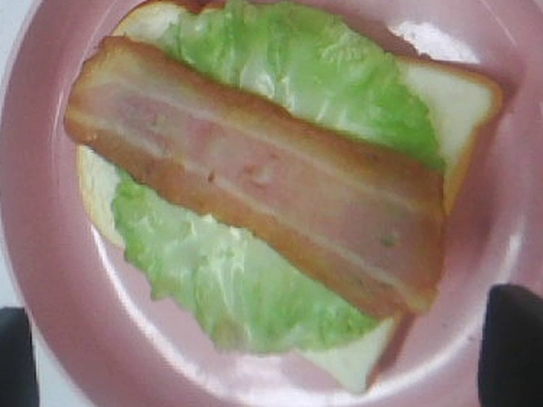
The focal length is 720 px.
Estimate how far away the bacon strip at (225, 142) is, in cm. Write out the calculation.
True size: about 13.1 cm
Opposite edges: (85, 63), (440, 265)
Size in pixels = sqrt((440 - 85)^2 + (265 - 63)^2) = 408 px
Depth = focal length * true size / size in pixels = 720 * 13.1 / 408 = 23.1 cm
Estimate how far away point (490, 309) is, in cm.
11.3
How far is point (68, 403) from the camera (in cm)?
31.3
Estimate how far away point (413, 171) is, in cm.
20.8
